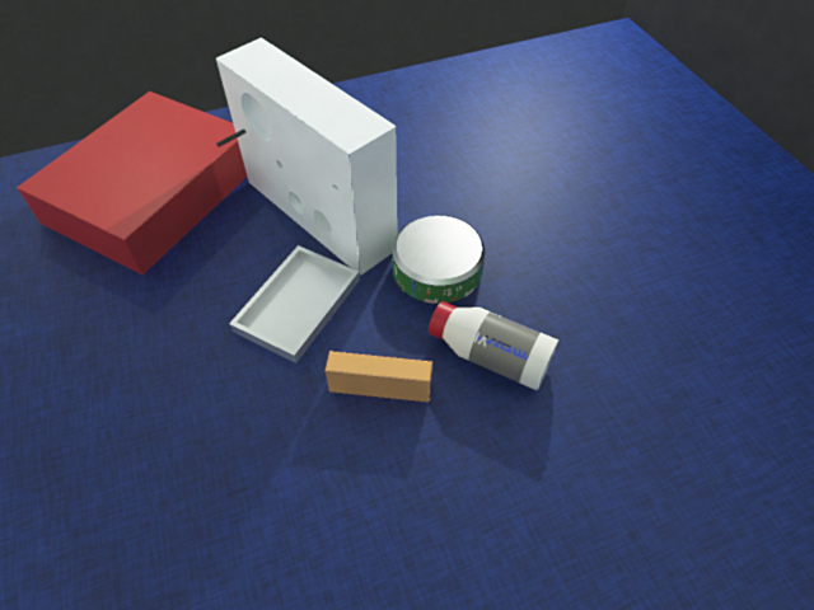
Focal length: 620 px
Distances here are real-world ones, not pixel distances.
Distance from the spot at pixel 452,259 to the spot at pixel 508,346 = 10 centimeters
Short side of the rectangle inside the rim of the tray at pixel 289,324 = 6 centimeters
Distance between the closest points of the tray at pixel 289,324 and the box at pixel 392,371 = 3 centimeters
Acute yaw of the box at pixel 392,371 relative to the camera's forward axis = 83 degrees
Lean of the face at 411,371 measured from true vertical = 89 degrees
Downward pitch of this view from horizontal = 53 degrees
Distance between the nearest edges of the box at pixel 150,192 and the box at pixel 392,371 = 22 centimeters
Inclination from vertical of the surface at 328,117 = 90 degrees
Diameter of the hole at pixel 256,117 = 5 centimeters
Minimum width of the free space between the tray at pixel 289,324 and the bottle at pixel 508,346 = 9 centimeters
